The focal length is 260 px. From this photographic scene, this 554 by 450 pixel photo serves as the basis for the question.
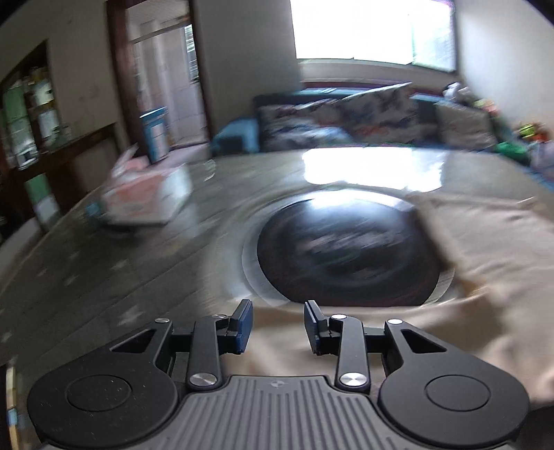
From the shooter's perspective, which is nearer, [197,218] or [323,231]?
[323,231]

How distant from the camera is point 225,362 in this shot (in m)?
0.171

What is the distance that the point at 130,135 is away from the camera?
1.928 meters

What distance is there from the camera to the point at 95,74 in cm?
148.0

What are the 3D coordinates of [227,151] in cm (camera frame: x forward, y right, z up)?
(125.0, -26.6, 47.7)

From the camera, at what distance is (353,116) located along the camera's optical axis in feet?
5.596

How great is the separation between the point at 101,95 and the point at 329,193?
244.4 cm

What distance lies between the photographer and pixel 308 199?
36.8 cm

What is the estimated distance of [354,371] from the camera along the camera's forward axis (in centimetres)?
6.5

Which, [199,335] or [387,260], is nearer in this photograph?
[199,335]

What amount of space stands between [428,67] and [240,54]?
217.3cm

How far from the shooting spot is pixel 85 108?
164.7 centimetres

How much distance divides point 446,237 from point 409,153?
337mm

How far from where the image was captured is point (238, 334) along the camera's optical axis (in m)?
0.102

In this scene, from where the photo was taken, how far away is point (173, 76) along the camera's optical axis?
10.674 feet

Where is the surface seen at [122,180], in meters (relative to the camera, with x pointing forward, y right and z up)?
(0.342, -0.245, 0.098)

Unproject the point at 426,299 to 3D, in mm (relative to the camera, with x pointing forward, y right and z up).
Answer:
(203, 135, -52)

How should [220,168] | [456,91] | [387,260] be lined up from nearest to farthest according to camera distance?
[387,260], [220,168], [456,91]

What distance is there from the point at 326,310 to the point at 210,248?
0.156m

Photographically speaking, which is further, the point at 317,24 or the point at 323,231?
the point at 317,24

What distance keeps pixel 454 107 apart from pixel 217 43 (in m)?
2.026

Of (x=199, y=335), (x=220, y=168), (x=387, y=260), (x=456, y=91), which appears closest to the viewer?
(x=199, y=335)

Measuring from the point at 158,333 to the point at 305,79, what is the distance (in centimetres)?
258.7
